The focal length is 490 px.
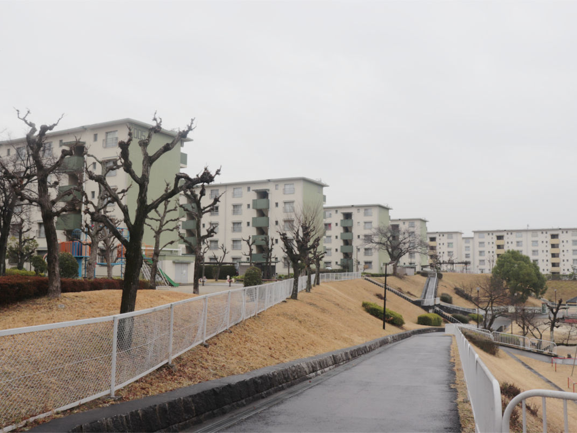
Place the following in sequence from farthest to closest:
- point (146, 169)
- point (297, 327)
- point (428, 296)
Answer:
point (428, 296), point (297, 327), point (146, 169)

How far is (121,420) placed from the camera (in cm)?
673

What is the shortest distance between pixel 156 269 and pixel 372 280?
43.2 m

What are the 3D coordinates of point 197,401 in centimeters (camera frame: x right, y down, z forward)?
(-157, 318, 837)

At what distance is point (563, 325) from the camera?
5679 cm

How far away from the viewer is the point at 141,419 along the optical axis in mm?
7079

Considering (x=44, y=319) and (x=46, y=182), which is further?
(x=46, y=182)

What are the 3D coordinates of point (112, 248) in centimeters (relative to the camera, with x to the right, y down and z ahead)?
(-1249, 228, 3462)

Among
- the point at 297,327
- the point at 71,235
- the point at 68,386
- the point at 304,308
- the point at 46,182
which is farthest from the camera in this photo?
the point at 71,235

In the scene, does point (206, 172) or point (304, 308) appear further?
point (304, 308)

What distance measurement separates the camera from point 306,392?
36.3ft

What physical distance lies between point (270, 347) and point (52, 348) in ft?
31.9

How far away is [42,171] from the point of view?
16.5 metres

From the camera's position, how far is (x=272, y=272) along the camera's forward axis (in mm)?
66085

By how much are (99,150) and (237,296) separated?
110ft

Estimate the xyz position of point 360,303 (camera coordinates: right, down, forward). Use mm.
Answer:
(7026, 8413, 47122)

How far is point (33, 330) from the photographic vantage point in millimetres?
6458

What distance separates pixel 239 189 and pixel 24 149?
97.0 feet

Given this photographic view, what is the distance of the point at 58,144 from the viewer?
48.2 m

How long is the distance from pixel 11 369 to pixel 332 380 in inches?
334

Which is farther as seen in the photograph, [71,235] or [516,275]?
[516,275]

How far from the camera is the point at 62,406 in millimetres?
6968

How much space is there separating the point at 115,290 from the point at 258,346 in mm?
6998
